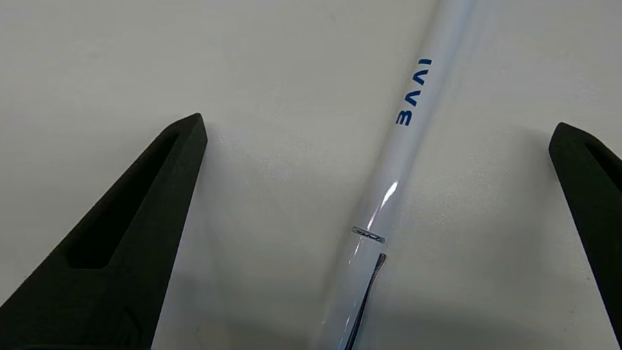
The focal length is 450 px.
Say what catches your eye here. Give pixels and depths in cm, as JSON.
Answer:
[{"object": "pen", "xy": [408, 125], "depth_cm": 14.9}]

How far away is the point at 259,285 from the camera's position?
151mm

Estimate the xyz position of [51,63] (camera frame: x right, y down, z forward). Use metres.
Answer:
(-0.094, -0.041, 0.166)

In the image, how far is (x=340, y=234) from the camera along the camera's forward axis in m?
0.152

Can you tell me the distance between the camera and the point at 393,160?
0.148 metres

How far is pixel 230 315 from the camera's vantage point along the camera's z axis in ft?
0.494

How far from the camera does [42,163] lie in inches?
6.40

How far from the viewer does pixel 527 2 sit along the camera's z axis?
0.159m

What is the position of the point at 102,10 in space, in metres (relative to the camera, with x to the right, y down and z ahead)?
(-0.077, -0.061, 0.167)

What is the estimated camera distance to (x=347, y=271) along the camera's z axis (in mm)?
147

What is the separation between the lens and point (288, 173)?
0.516ft

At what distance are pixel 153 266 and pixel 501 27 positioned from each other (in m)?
0.141

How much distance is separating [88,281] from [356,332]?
0.091 meters

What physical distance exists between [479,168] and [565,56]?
53 millimetres

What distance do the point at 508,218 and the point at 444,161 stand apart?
0.030m
